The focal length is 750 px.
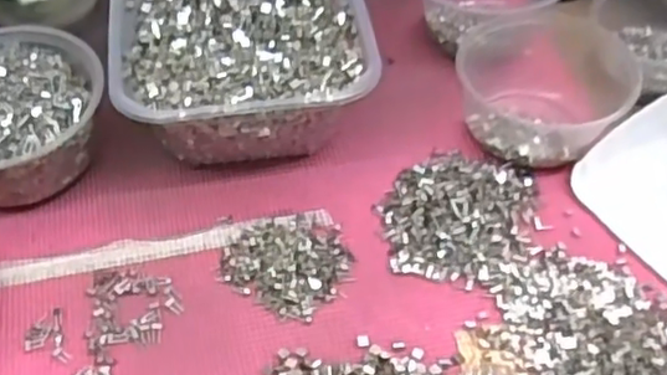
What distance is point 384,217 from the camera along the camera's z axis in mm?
498

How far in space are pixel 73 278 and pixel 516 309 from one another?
0.896 feet

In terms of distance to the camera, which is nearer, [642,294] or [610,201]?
[642,294]

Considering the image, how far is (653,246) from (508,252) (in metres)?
0.093

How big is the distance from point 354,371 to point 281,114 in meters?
0.165

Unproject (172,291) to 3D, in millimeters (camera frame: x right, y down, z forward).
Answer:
(-100, 64, 457)

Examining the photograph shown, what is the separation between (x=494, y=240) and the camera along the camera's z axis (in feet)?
1.596

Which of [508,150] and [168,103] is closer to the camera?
[168,103]

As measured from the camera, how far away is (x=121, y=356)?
42.7cm

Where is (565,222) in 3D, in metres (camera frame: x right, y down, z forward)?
(0.148, 0.023, 0.499)

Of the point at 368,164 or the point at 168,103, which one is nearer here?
the point at 168,103

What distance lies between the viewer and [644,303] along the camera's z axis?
0.458 meters

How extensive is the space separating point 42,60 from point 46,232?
0.122m

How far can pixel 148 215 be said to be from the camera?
0.500 meters

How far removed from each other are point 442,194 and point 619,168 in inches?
4.86

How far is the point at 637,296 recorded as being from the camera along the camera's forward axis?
1.516 feet

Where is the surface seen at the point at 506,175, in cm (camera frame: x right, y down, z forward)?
(11.3, -0.7, 51.2)

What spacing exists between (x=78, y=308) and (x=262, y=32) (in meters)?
0.247

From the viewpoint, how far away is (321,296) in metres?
0.457

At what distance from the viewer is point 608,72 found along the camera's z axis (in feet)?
1.901

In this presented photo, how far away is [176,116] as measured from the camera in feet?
1.530
